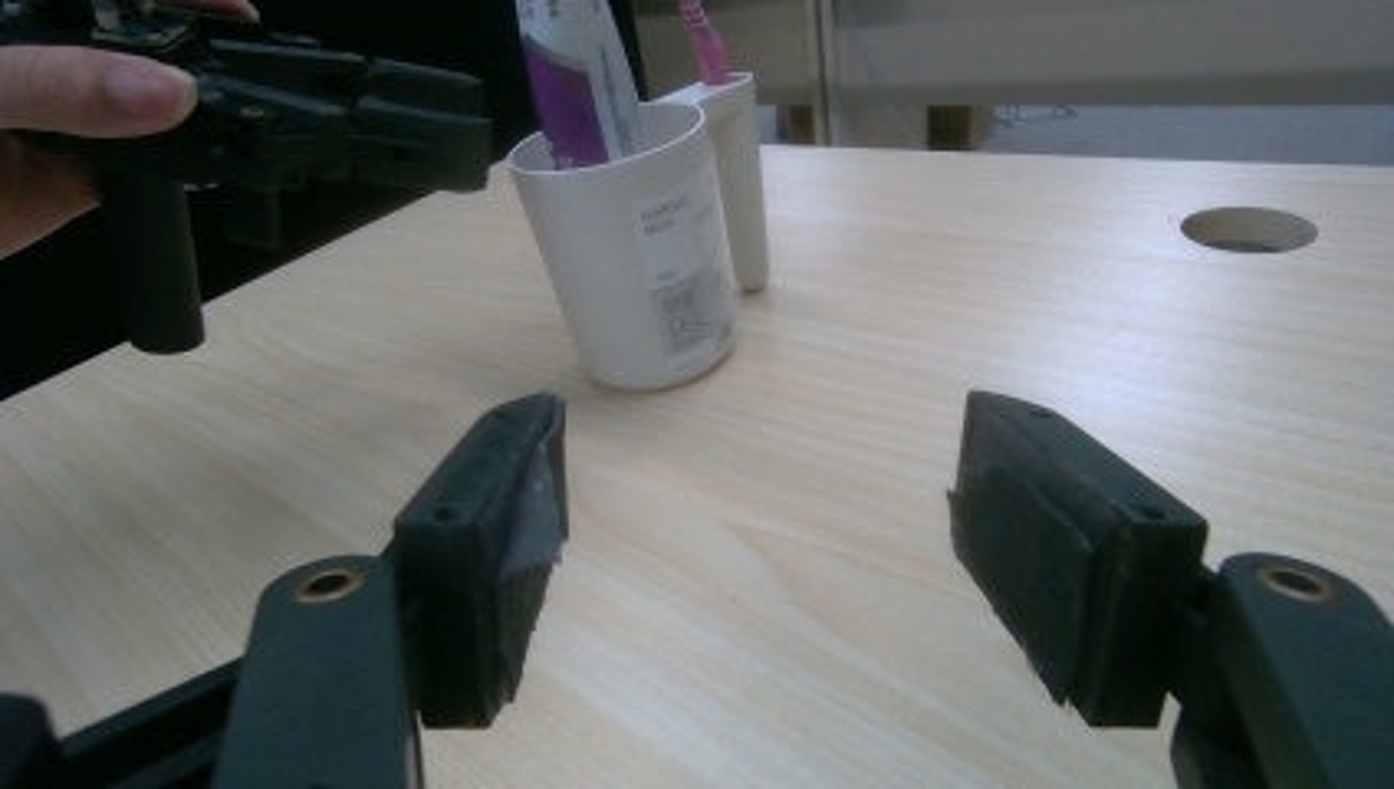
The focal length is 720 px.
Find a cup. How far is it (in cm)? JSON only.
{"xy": [626, 218], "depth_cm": 24.6}
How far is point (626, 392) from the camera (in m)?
0.30
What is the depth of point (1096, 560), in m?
0.07
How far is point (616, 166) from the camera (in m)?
0.24
